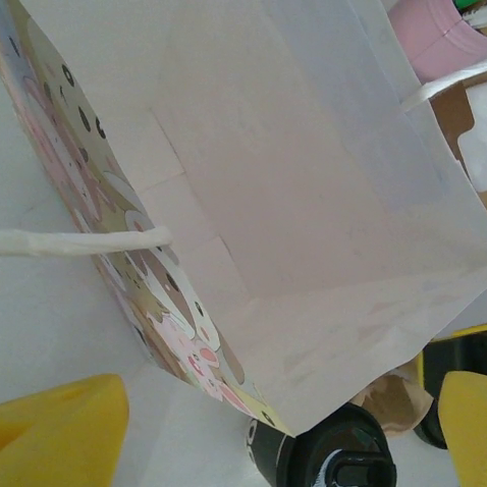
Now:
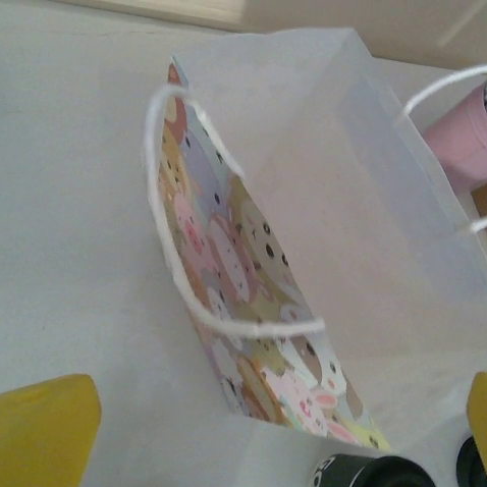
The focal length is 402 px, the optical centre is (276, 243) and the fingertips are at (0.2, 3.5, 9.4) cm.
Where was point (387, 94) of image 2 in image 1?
out of view
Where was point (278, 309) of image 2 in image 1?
[123, 219]
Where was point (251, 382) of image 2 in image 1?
[147, 330]
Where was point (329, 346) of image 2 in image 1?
[187, 278]
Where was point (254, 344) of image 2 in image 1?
[128, 281]
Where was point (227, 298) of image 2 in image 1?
[86, 218]
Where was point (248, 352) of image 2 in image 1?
[129, 291]
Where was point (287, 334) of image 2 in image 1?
[143, 260]
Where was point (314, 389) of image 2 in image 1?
[194, 340]
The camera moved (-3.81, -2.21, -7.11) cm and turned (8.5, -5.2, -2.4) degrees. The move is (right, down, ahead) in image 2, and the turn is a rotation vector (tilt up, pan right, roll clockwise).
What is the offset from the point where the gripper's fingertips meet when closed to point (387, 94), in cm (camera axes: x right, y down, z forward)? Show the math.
In image 1: out of view, so can't triangulate
Estimated depth: about 24.0 cm
Right of the camera = (x - centre x) * depth / focal length = (387 - 276) * 24.0 / 402 = 6.6 cm
Down from the camera = (y - centre y) * depth / focal length = (94 - 243) * 24.0 / 402 = -8.9 cm
From the fingertips = (right, down, depth) - fingertips = (6.6, -8.9, 24.0) - (0.2, 3.5, 9.4) = (6.4, -12.4, 14.6) cm
Between the fingers? no
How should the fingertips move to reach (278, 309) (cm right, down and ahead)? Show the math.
In image 1: (123, 219)
Lens distortion: small
With the camera's turn undone = (123, 219) rotated by (-8.5, 5.2, 2.4) degrees = (163, 273)
Shift in x = 163 - 278 = -115 px
Pixels from centre = 163 - 276 = -113 px
Depth = (focal length * move right - pixels from centre * move ahead) / shift = (402 * (-3.81) - (-113) * (-7.11)) / (-115) = (-1531.62 - 803.43) / (-115) = -2335.05 / (-115) = 20.3 cm
Right of the camera = (x - centre x) * depth / focal length = (278 - 276) * 20.3 / 402 = 0.1 cm
Down from the camera = (y - centre y) * depth / focal length = (309 - 243) * 20.3 / 402 = 3.3 cm
From the fingertips = (right, down, depth) - fingertips = (0.1, 3.3, 20.3) - (0.2, 3.5, 9.4) = (-0.1, -0.2, 10.9) cm
Between the fingers? no
